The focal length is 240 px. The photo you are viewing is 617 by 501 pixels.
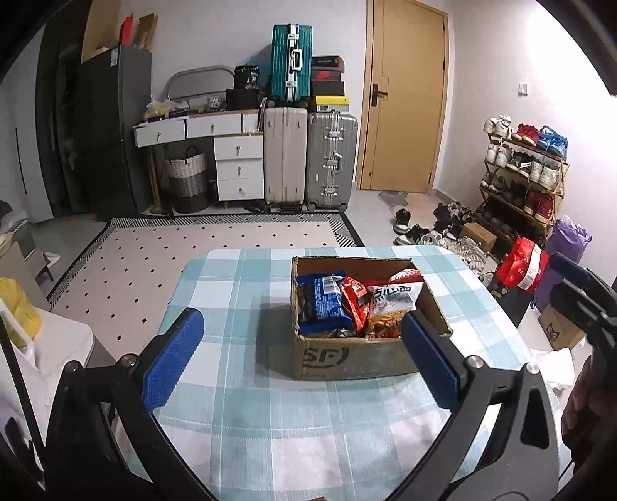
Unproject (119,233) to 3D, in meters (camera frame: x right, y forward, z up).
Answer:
(-1.661, 1.685, 0.068)

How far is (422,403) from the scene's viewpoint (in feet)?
0.96

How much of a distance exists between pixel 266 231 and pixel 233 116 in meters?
0.98

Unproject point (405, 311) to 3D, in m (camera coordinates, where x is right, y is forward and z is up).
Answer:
(0.155, 0.322, -0.105)

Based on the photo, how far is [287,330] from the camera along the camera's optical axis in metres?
0.44

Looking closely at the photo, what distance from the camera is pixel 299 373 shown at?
33.0cm

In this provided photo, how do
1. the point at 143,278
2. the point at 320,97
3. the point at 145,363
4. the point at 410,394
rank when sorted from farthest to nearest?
the point at 320,97 > the point at 143,278 > the point at 410,394 > the point at 145,363

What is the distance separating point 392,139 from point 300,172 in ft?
4.00

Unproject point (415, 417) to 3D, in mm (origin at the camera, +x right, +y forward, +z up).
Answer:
(184, 273, -288)

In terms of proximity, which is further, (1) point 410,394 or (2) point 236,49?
(2) point 236,49

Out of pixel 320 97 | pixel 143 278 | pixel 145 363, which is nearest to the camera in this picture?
pixel 145 363

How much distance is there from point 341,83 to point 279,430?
7.473 ft

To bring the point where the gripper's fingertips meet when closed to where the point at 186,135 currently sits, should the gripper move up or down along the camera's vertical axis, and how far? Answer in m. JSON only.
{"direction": "up", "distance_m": 0.905}

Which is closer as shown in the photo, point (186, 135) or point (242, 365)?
point (242, 365)

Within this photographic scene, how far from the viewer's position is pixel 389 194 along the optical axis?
2.61 metres

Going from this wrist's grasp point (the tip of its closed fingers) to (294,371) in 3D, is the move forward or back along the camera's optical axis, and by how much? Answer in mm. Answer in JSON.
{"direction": "forward", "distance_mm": 198}

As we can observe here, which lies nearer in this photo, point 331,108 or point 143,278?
point 143,278

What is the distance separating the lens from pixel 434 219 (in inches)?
85.21

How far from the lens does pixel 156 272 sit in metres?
1.32

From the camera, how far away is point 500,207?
5.177ft

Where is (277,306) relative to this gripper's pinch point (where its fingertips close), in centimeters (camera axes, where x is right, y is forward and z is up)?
(-5.2, 36.1, -10.4)

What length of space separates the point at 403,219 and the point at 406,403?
200.1 cm

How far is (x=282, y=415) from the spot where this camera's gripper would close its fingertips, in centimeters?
28.1

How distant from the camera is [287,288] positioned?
21.26 inches

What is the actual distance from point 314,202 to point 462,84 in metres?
2.28

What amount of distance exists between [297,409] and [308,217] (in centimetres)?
188.4

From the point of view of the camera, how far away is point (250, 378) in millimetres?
342
